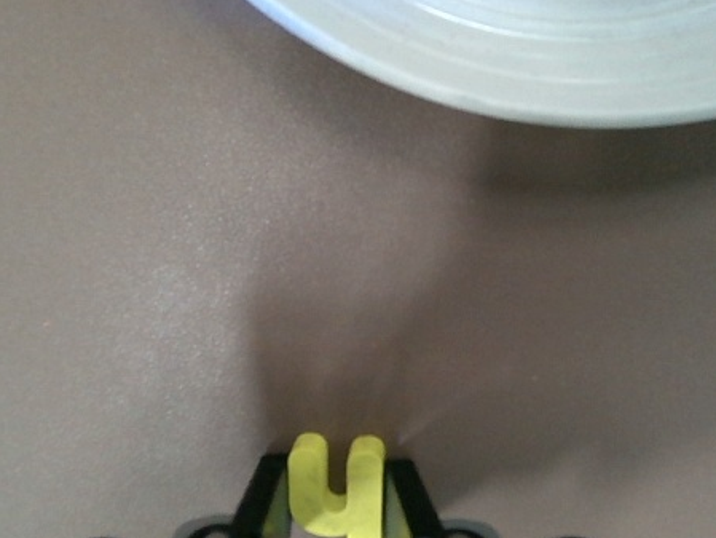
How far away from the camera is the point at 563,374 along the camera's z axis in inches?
5.62

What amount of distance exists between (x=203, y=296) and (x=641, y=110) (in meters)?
0.102

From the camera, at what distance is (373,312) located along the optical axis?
0.145 meters

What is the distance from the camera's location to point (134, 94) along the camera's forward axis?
5.48 inches

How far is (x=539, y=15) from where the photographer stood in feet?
0.386

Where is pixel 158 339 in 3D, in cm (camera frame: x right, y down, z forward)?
(-4.9, 1.7, 15.3)

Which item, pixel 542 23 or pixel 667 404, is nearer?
pixel 542 23

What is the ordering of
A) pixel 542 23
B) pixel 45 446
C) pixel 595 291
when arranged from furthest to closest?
pixel 45 446 → pixel 595 291 → pixel 542 23

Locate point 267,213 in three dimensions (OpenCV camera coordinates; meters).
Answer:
(-0.021, -0.013, 0.142)

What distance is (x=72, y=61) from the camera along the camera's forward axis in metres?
0.139

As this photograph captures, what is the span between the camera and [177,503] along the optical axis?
16.4cm

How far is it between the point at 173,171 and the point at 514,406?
0.097 m

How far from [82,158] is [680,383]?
148 millimetres

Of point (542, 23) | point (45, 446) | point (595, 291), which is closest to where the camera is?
point (542, 23)

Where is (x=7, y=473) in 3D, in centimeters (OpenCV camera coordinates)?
(-9.4, 5.5, 16.8)

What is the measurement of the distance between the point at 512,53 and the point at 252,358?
3.56 inches

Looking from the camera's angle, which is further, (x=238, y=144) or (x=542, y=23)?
(x=238, y=144)

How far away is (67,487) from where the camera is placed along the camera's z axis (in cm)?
16.6

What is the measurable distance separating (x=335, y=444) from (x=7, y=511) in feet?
0.309

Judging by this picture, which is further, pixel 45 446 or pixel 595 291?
pixel 45 446

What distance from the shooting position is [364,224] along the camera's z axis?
14.0 centimetres

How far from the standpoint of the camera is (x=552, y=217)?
0.440 ft

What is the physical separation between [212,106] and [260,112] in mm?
11
